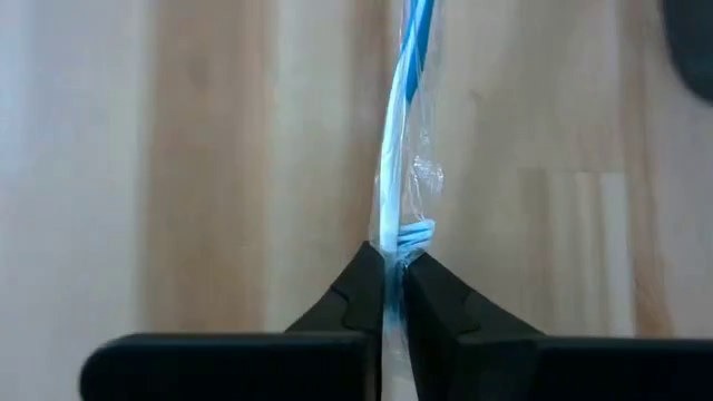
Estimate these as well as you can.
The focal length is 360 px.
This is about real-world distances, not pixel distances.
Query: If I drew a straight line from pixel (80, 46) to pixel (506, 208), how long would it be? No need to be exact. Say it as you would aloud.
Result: One hundred sixty-five millimetres
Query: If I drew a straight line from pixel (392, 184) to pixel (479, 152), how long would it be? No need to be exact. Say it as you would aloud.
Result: Forty-six millimetres
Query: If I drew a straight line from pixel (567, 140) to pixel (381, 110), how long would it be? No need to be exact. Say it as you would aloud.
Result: Seventy-two millimetres
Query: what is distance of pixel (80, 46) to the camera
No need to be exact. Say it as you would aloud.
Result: One hundred twenty-eight millimetres
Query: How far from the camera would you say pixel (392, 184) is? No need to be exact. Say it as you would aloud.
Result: One hundred seven millimetres
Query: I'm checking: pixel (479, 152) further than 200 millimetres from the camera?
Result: No
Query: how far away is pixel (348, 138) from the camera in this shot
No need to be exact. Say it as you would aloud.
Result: One hundred thirty-one millimetres
